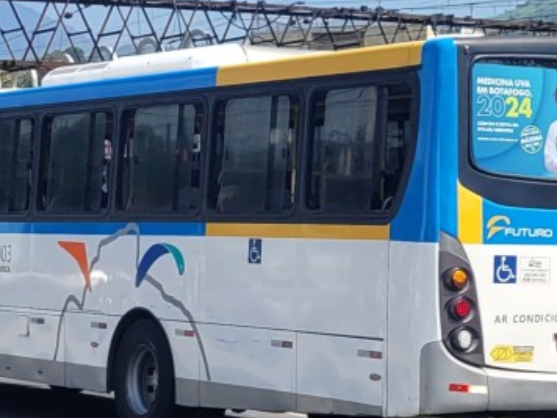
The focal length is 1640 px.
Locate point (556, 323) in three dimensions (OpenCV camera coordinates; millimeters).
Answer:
(1988, 818, 11790)

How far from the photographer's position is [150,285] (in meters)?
14.4

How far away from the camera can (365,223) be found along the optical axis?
1202cm

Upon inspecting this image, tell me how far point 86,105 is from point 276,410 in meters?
4.10

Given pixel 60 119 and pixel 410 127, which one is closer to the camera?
pixel 410 127

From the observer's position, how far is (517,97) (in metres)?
11.8

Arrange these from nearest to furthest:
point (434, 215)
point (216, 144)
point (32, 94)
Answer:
1. point (434, 215)
2. point (216, 144)
3. point (32, 94)

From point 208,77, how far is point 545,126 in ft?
10.7

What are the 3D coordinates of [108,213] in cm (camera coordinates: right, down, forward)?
(-156, 4, 1509)

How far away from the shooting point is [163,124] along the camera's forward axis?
14.5m

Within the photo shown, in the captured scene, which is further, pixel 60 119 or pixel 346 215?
pixel 60 119

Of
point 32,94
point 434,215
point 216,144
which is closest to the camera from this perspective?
point 434,215

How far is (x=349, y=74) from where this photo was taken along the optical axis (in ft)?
40.4

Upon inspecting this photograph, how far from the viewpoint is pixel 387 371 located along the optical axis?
11708 mm

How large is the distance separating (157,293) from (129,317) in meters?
0.54

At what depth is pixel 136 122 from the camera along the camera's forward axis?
14865mm

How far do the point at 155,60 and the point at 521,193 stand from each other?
4.71 meters

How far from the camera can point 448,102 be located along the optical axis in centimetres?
1152

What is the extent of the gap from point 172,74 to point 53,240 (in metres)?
2.39

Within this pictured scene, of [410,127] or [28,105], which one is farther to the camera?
[28,105]

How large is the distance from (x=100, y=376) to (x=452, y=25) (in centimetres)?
4274

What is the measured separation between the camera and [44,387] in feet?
67.7

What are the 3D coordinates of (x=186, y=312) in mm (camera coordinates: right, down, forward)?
(-779, 879, 13966)
